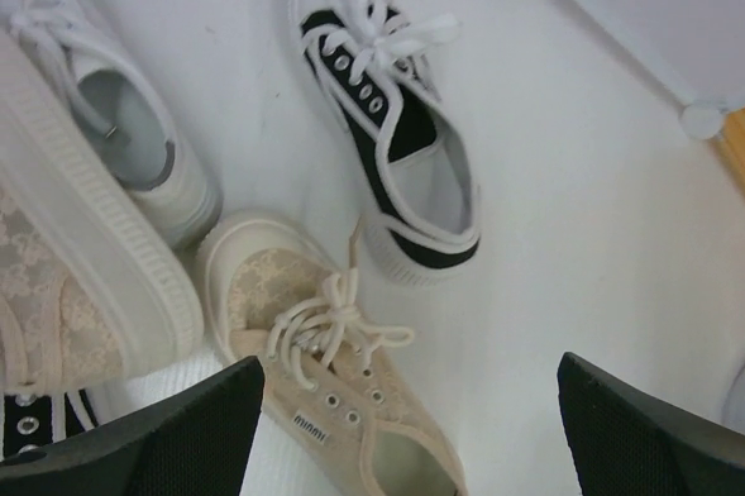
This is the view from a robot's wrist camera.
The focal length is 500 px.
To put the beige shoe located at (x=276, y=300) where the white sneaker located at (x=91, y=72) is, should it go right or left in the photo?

left

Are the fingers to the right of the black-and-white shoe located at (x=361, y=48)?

yes

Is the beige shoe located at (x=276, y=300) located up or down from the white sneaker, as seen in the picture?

down

